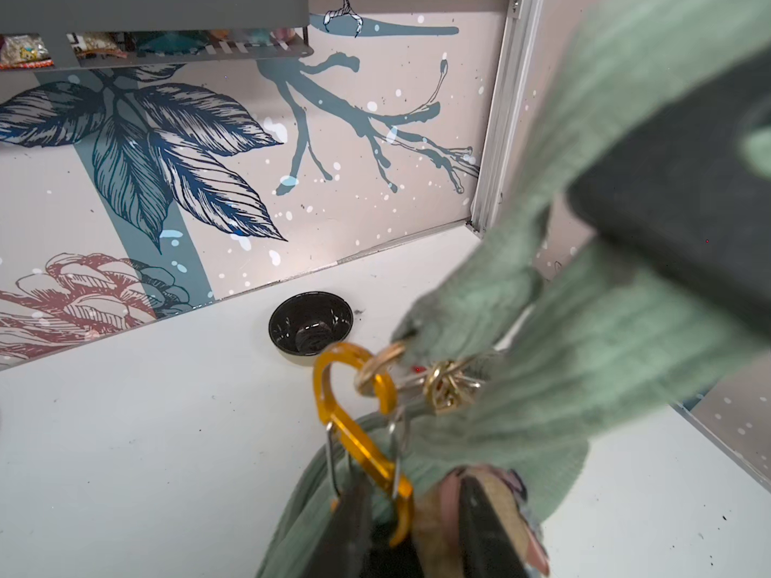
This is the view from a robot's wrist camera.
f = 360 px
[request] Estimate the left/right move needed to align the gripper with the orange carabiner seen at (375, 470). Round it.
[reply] Something like 1 centimetre to the left.
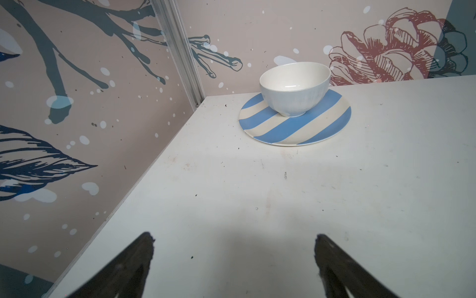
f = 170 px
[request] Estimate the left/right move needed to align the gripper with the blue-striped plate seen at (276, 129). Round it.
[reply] Something like 7 centimetres to the right.
